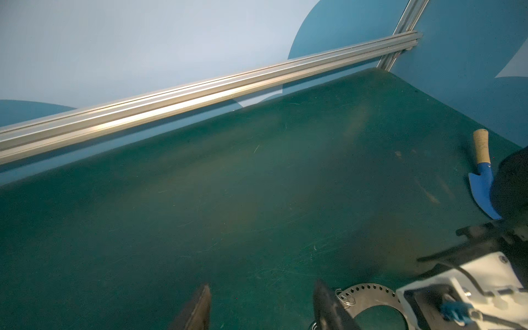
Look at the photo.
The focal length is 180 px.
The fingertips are 0.157m off the tabletop.
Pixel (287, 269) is 0.000m above the tabletop.
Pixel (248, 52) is 0.099m above the tabletop.
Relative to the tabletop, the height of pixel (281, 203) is 0.000m.
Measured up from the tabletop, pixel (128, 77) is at 0.097m.
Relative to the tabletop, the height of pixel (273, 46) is 0.102m.
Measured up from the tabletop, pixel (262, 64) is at 0.072m.
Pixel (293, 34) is 0.117m above the tabletop.
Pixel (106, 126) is 0.066m above the tabletop.
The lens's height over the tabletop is 0.263m.
